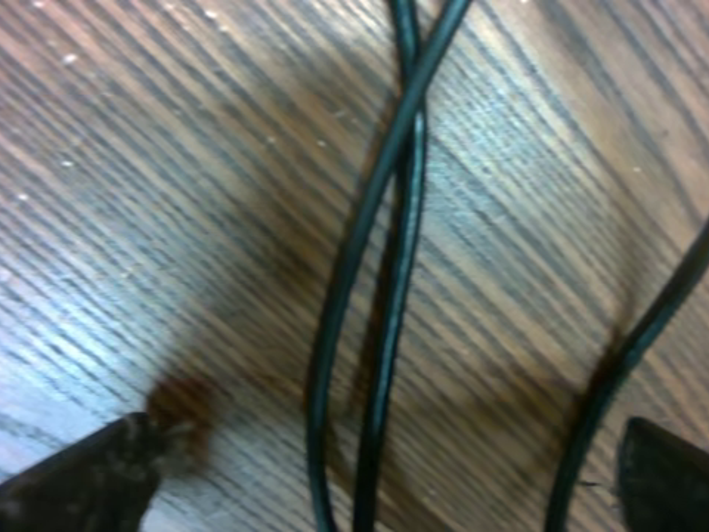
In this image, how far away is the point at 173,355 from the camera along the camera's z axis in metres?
0.099

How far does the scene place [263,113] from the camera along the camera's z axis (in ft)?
0.293

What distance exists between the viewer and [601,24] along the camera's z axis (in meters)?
0.087

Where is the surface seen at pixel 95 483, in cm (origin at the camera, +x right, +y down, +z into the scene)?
(-4.0, 3.4, 7.7)

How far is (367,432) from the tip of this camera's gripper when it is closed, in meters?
0.009

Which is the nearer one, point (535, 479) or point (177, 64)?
point (177, 64)

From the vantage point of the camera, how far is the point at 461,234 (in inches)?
3.75

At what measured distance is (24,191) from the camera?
0.299ft

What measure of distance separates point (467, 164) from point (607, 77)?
0.032 metres

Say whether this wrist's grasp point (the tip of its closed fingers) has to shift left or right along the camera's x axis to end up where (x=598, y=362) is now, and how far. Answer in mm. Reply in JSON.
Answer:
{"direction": "right", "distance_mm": 47}

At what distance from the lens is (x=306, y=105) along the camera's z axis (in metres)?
0.089

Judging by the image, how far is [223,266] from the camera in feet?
0.312

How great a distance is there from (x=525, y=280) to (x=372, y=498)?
0.192 feet

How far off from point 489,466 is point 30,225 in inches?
4.16

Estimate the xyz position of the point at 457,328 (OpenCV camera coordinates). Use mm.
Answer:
(22, 13, 99)

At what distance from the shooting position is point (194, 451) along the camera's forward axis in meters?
0.103

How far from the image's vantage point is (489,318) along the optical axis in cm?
9.9

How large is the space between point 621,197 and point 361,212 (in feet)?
0.177

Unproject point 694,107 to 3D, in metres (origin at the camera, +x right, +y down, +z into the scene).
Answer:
(0.069, -0.032, 0.091)

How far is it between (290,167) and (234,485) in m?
0.068

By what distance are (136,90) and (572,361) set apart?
0.335ft

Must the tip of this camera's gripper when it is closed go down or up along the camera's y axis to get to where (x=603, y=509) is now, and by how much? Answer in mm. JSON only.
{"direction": "down", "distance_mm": 24}

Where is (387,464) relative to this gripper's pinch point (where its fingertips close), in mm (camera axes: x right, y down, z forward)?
(0, 9, 11)
